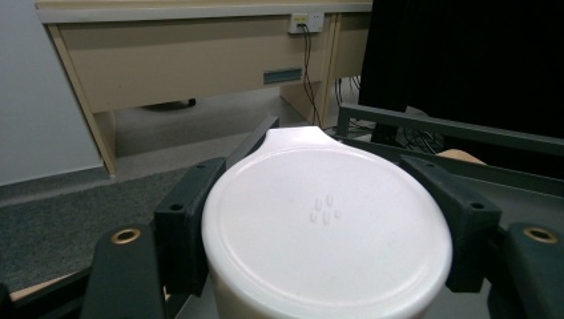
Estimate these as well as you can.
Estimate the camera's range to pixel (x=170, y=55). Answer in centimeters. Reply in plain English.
129.3 centimeters from the camera.
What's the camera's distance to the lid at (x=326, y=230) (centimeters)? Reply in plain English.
Somewhere near 6.7 centimeters.
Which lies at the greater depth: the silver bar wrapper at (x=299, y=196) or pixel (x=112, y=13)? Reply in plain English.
I don't see the silver bar wrapper anywhere in the frame.
